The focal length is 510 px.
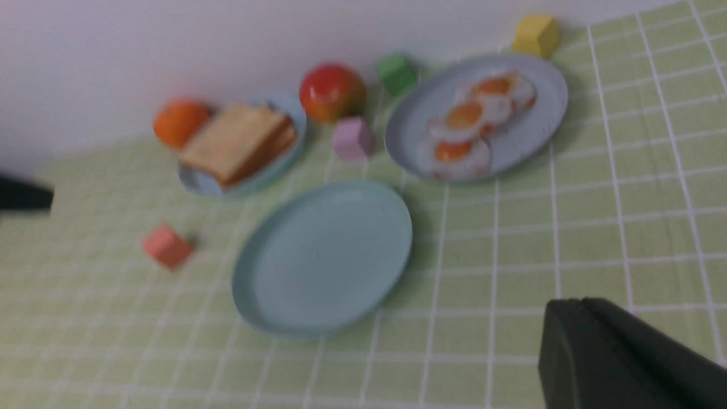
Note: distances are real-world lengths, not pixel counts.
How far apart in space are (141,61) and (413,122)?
0.40m

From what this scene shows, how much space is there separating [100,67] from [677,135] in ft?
2.31

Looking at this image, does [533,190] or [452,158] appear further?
[452,158]

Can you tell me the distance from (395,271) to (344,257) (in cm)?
6.2

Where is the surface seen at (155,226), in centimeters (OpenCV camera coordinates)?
(-27.4, 1.6, 64.6)

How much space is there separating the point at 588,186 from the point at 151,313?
17.62 inches

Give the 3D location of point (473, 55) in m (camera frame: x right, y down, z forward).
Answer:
(0.116, -0.186, 0.606)

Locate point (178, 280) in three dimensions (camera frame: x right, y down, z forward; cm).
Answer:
(-21.4, 7.3, 56.1)

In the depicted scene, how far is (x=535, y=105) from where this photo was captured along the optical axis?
50.6 centimetres

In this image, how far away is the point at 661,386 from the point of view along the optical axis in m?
0.08

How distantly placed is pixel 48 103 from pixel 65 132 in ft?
0.23

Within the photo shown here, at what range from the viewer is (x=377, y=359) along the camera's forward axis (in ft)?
1.35

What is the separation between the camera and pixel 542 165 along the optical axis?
18.19 inches

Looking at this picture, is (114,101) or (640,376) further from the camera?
(114,101)

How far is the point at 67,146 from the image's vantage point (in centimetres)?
88.2

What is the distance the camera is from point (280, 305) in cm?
47.9

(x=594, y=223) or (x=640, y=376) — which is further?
(x=594, y=223)

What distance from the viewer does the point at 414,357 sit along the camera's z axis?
401 mm

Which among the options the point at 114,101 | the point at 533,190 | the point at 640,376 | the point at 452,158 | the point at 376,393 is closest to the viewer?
the point at 640,376

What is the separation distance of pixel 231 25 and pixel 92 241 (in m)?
0.34

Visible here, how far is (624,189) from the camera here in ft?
1.36

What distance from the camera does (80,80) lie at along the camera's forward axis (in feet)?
2.44

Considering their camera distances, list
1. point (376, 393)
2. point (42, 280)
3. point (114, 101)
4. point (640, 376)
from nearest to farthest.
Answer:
point (640, 376)
point (376, 393)
point (42, 280)
point (114, 101)
